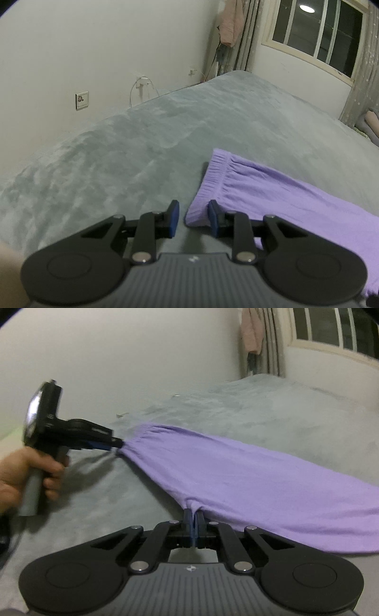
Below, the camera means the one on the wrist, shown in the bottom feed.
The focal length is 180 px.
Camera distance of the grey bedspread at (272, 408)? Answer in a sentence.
The grey bedspread at (272, 408) is at a depth of 50.6 cm.

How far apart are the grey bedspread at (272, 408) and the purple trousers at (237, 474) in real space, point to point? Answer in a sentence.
Going straight from the grey bedspread at (272, 408) to the purple trousers at (237, 474) covers 41.7 cm.

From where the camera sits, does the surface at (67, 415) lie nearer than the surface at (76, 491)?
no

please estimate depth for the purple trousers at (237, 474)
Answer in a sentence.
The depth at the purple trousers at (237, 474) is 21.5 cm.

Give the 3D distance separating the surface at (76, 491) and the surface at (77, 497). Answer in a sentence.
The surface at (77, 497) lies at a distance from the surface at (76, 491) of about 1.7 cm.

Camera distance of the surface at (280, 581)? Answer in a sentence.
The distance from the camera to the surface at (280, 581) is 4.4 cm.

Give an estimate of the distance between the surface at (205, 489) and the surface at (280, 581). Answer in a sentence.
The surface at (280, 581) lies at a distance from the surface at (205, 489) of about 15.0 cm.

